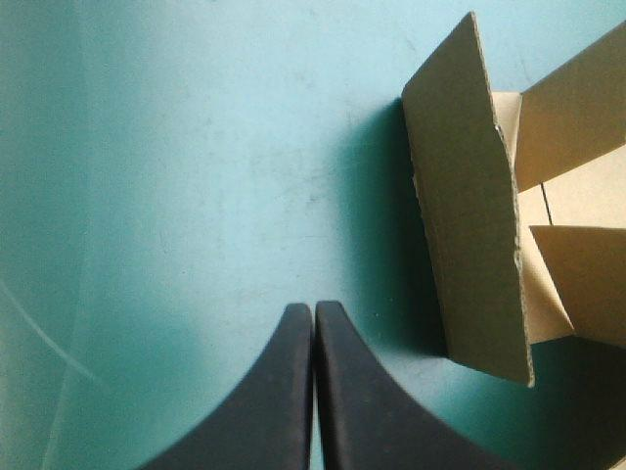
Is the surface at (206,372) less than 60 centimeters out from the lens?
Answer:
yes
